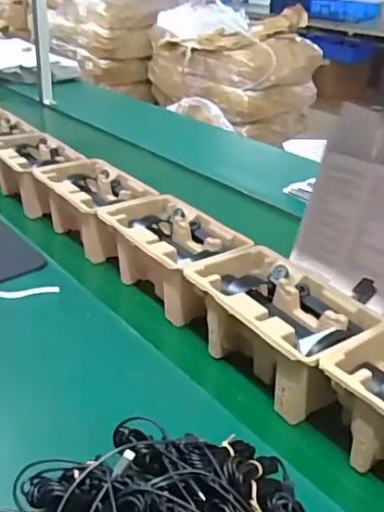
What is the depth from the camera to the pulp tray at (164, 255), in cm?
86.0
